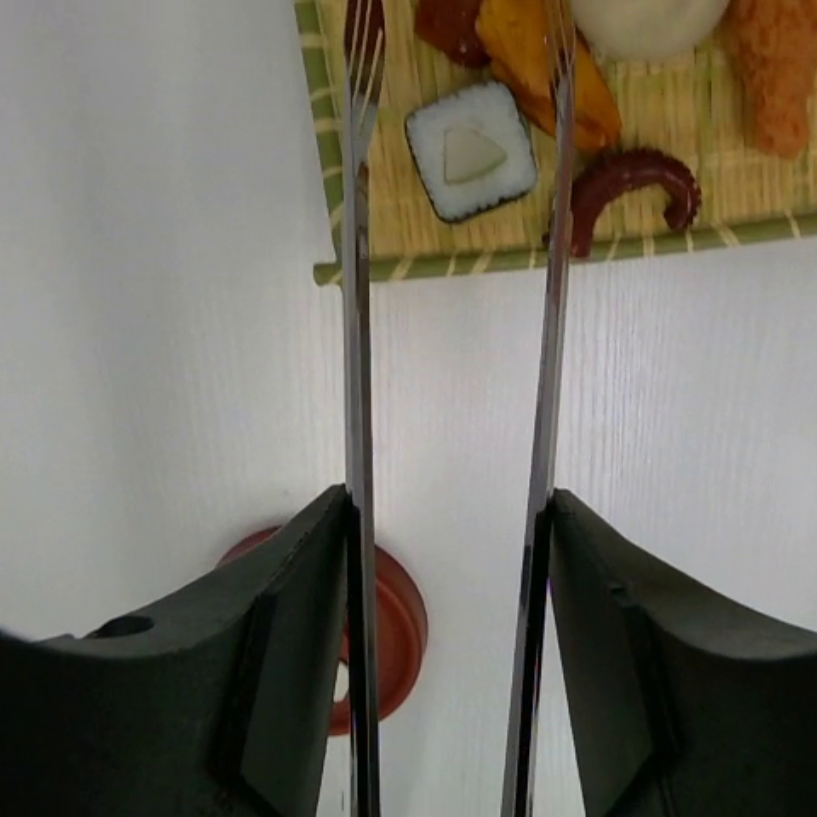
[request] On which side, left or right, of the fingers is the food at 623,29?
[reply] right
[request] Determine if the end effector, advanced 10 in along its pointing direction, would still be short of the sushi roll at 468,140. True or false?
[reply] false
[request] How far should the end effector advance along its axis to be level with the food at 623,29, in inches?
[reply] about 6.1 in
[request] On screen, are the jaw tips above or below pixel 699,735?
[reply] above
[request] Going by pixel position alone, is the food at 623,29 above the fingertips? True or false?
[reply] true
